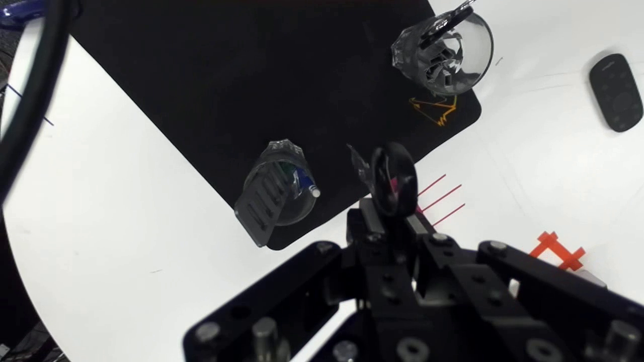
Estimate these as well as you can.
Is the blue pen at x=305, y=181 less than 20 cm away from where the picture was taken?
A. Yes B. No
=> B. No
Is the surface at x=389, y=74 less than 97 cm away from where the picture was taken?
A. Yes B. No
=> A. Yes
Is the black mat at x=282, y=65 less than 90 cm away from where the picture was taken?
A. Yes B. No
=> A. Yes
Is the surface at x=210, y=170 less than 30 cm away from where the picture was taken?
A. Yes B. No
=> B. No
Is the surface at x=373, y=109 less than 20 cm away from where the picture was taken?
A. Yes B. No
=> B. No
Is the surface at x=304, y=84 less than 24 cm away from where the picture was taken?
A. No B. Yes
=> A. No
